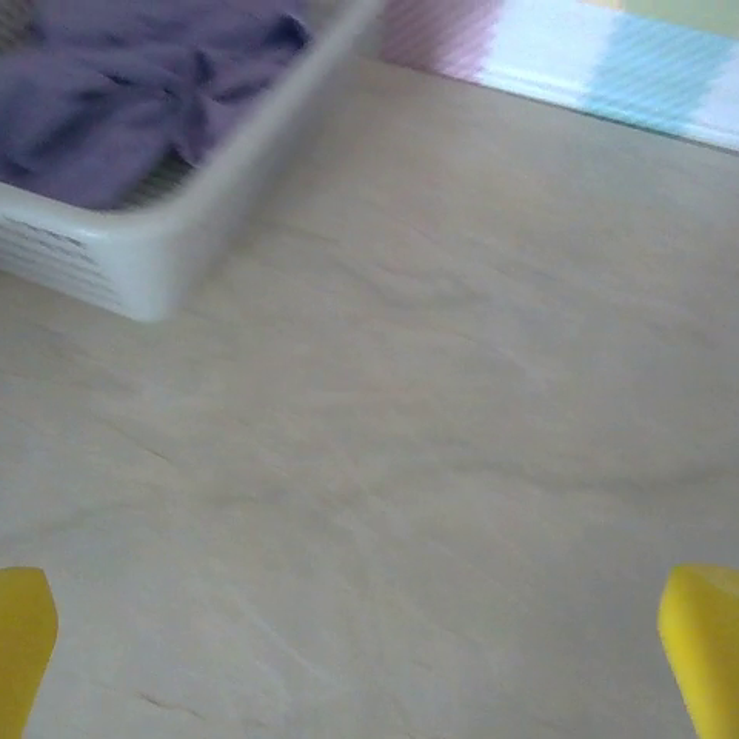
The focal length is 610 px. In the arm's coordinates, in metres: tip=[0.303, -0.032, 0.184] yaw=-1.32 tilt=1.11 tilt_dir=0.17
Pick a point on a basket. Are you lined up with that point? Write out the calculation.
Basket: pixel (160, 247)
Spot straight below the gripper: (284, 731)
Gap right in the picture ≈ -0.065 m
Gap up in the picture ≈ 0.157 m
Picture right, in the arm's axes = (cos(yaw), sin(yaw)) = (cos(-1.32), sin(-1.32)) = (0.248, -0.969)
Picture up, in the arm's axes = (-sin(yaw), cos(yaw)) = (0.969, 0.248)
Move = gap right · picture right + gap up · picture up = -0.065 · (0.248, -0.969) + 0.157 · (0.969, 0.248) = (0.136, 0.102) m
Goal = tip + move = (0.303, -0.032) + (0.136, 0.102) = (0.439, 0.070) m
Length of the move = √(0.136² + 0.102²) = 0.170 m
Lined up (within 0.02 m)? 0.170 ≥ 0.02, so no
